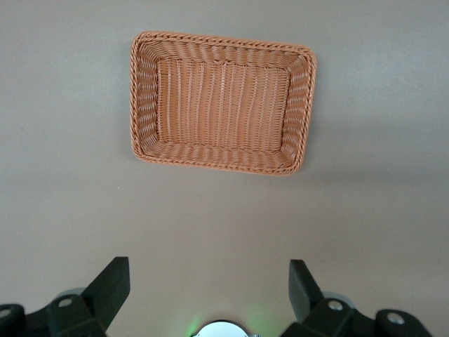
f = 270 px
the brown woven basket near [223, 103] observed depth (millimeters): 576
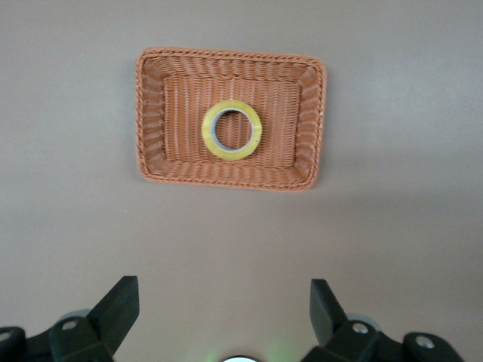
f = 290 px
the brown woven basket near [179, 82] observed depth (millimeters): 586
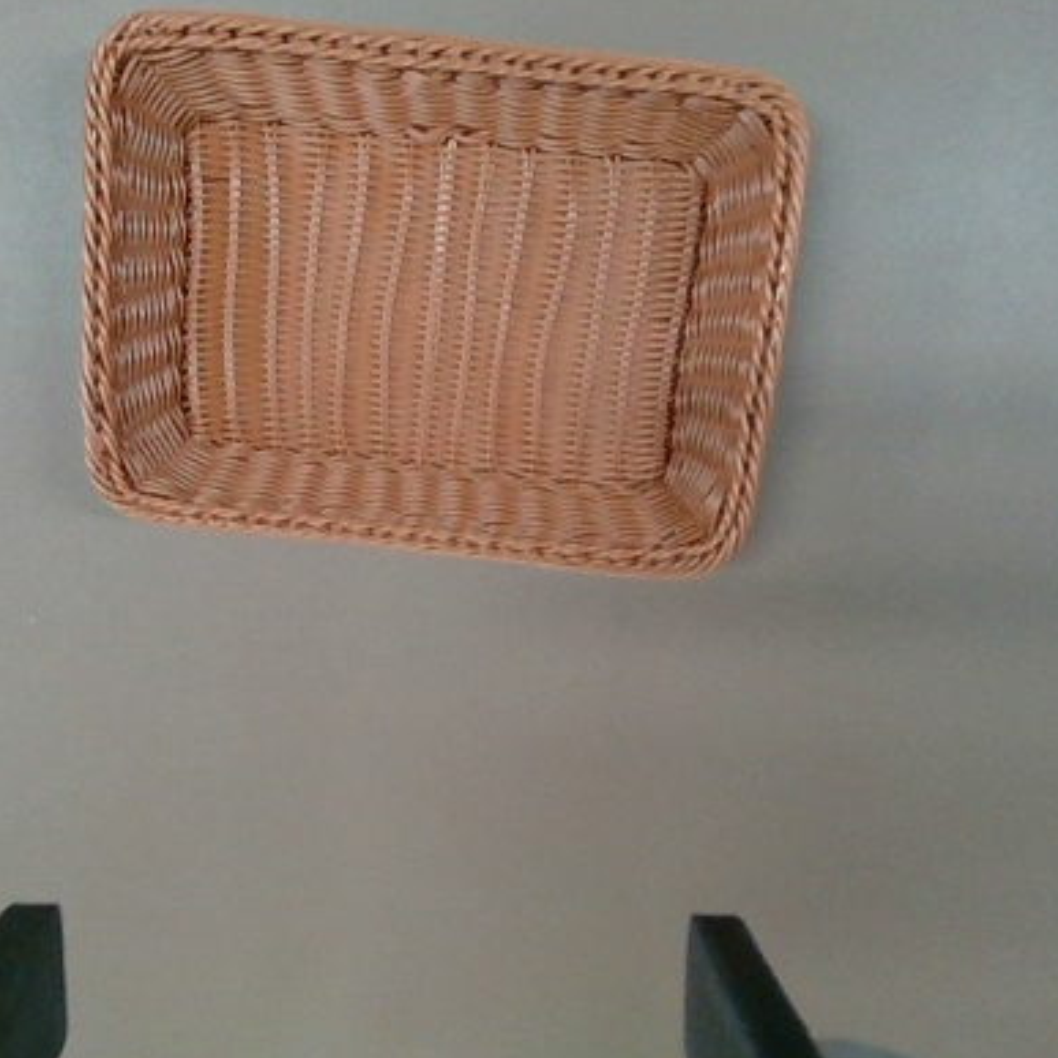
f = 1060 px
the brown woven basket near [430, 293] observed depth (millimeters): 578
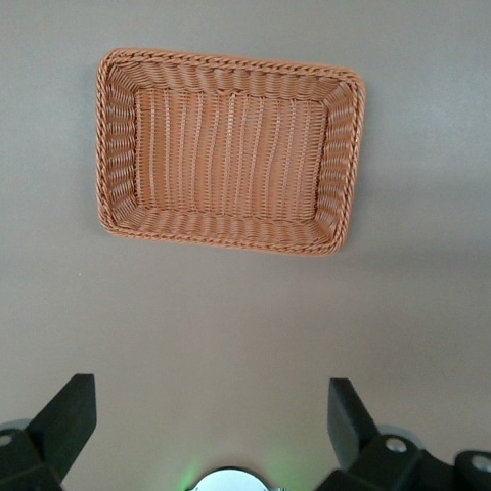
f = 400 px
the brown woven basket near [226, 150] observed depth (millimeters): 580
